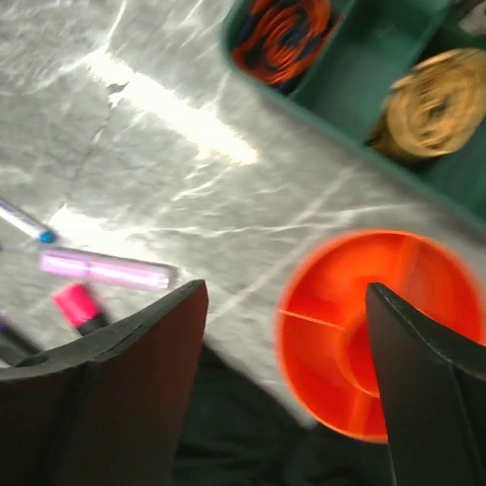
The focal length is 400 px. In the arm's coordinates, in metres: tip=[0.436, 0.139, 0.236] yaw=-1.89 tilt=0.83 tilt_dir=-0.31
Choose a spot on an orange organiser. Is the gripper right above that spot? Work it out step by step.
Orange organiser: pixel (323, 338)
Going straight down, the gripper lands at: (296, 250)
Gap right in the image ≈ 0.022 m
Gap up in the image ≈ -0.066 m
Image right, in the arm's axes = (cos(yaw), sin(yaw)) = (cos(-1.89), sin(-1.89)) = (-0.314, -0.949)
Image up, in the arm's axes = (-sin(yaw), cos(yaw)) = (0.949, -0.314)
Move = gap right * image right + gap up * image up = 0.022 * (-0.314, -0.949) + (-0.066) * (0.949, -0.314) = (-0.070, 0.000) m
Goal = tip + move = (0.436, 0.139) + (-0.070, 0.000) = (0.366, 0.139) m
Distance to move = sqrt((-0.070)^2 + 0.000^2) = 0.070 m
Lined up (within 0.02 m)? 0.070 >= 0.02, so no
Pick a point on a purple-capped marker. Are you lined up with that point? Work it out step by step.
Purple-capped marker: pixel (8, 344)
Going straight down, the gripper lands at: (296, 250)
Gap right in the image ≈ -0.265 m
Gap up in the image ≈ -0.088 m
Image right, in the arm's axes = (cos(yaw), sin(yaw)) = (cos(-1.89), sin(-1.89)) = (-0.314, -0.949)
Image up, in the arm's axes = (-sin(yaw), cos(yaw)) = (0.949, -0.314)
Move = gap right * image right + gap up * image up = -0.265 * (-0.314, -0.949) + (-0.088) * (0.949, -0.314) = (0.000, 0.279) m
Goal = tip + move = (0.436, 0.139) + (0.000, 0.279) = (0.436, 0.418) m
Distance to move = sqrt(0.000^2 + 0.279^2) = 0.279 m
Lined up (within 0.02 m)? 0.279 >= 0.02, so no
